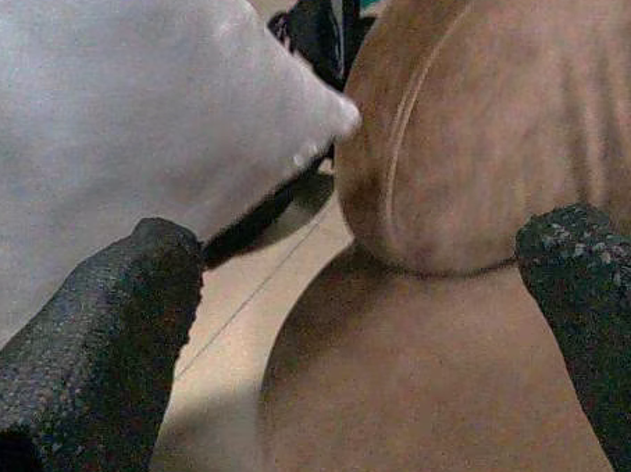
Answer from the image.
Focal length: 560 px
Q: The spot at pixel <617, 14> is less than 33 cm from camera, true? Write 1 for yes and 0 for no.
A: 0
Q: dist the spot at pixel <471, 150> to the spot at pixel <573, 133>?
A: That's roughly 9.5 cm.
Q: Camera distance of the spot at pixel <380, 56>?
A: Roughly 47.9 cm.
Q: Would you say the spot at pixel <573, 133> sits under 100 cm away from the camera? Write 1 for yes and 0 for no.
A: 1
